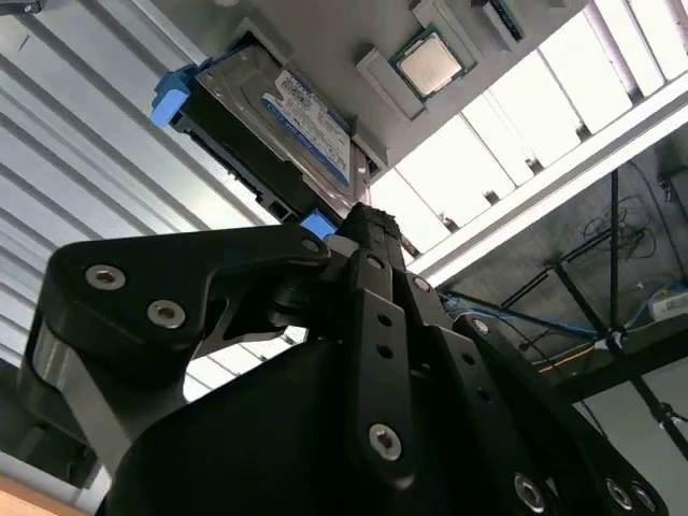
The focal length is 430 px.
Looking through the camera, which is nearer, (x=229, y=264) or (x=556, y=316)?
(x=229, y=264)

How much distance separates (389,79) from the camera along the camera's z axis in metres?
0.284

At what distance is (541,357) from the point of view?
1.540m

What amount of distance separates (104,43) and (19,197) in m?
0.160

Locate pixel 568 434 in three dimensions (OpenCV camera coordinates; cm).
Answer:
(4.7, 3.7, 8.8)

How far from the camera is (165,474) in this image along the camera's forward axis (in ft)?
0.174

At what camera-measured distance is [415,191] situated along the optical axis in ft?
1.137

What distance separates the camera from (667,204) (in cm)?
123.2

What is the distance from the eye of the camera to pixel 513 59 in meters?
0.282

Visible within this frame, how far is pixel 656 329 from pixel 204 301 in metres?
1.776

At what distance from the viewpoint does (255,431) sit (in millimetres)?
64

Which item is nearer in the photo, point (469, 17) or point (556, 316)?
point (469, 17)

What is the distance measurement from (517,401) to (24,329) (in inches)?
19.85

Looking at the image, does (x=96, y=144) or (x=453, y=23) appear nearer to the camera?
(x=453, y=23)

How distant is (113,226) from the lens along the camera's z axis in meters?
0.371

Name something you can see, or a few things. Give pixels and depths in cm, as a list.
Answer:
- chip (431, 61): 27.6 cm
- disk (280, 118): 19.7 cm

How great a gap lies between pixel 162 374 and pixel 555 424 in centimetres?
8.0

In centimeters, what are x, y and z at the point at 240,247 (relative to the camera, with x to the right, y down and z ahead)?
(-2.3, -0.2, 9.8)
